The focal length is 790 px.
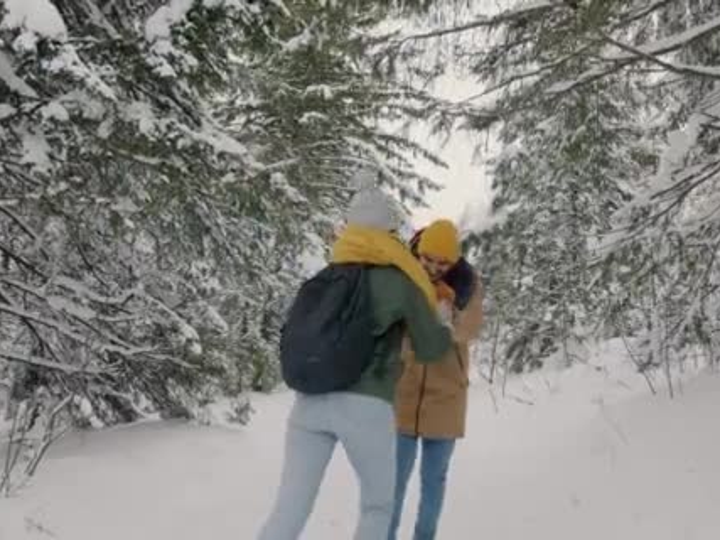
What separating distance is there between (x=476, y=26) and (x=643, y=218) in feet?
6.47

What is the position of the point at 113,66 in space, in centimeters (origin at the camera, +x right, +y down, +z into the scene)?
(-162, -134, 535)

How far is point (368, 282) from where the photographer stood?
353 centimetres

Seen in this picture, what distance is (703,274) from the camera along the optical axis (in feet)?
20.0

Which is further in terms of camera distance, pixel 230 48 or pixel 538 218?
pixel 538 218

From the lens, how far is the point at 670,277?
6.91 meters

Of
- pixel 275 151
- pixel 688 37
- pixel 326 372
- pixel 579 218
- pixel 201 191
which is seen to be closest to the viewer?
pixel 326 372

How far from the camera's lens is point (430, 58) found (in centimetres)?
649

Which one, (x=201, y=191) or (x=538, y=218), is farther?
(x=538, y=218)

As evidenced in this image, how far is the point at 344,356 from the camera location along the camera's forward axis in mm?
3374

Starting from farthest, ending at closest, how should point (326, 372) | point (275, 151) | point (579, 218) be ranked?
point (579, 218)
point (275, 151)
point (326, 372)

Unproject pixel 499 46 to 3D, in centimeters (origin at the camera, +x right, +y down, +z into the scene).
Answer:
(109, -175, 612)

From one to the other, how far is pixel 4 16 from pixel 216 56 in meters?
1.84

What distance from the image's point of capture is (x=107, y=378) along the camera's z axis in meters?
6.84

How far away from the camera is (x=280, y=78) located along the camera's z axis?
1516 centimetres

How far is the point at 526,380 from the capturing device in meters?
13.3

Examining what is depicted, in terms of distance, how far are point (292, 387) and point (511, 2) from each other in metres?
3.99

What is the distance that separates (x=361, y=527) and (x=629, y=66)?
155 inches

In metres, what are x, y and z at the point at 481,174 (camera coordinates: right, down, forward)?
(2.83, -2.22, 18.27)

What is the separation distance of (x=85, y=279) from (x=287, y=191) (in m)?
2.36

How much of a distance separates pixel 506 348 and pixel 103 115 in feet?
48.1

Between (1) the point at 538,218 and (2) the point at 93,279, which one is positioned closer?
(2) the point at 93,279

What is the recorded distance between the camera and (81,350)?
22.7 ft
